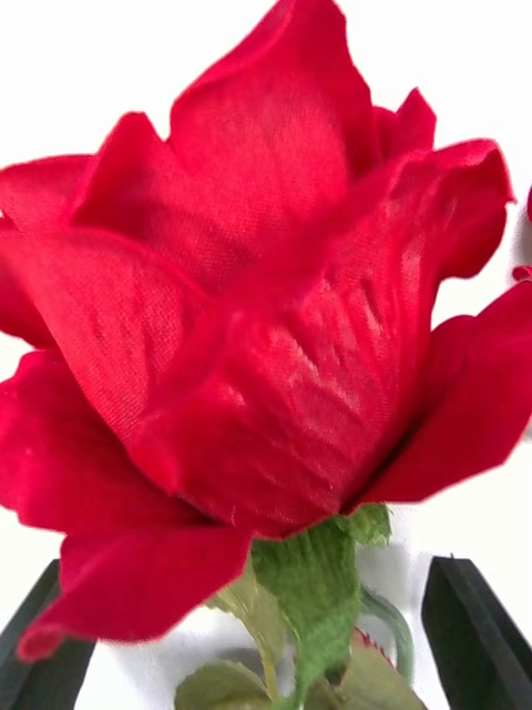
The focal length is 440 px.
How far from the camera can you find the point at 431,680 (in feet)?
0.380

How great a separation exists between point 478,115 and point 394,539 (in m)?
0.104

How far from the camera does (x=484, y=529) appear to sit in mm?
111

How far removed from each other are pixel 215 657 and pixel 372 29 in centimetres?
15.9

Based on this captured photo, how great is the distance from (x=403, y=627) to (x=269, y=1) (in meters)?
0.156

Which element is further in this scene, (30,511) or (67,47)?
(67,47)

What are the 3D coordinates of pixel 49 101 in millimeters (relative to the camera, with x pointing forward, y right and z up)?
(97, -48, 57)

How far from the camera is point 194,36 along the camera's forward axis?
0.096 metres

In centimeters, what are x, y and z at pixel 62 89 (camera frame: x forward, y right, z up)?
(9.7, -4.5, 6.0)

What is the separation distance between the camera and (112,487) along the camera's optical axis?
6.1 centimetres

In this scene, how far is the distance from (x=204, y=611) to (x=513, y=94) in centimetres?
14.6

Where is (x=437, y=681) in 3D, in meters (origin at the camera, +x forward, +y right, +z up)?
(0.116, 0.047, -0.088)

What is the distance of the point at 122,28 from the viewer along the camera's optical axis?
9.5 cm

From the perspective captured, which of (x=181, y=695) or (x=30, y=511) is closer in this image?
(x=30, y=511)

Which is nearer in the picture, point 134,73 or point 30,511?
point 30,511

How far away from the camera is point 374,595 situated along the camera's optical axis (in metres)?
0.112

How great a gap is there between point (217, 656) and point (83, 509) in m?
0.083

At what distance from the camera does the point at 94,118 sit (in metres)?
0.098

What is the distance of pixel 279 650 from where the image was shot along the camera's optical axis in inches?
3.93

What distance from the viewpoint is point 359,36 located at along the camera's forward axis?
96 millimetres

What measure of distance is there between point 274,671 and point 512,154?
13.1 centimetres
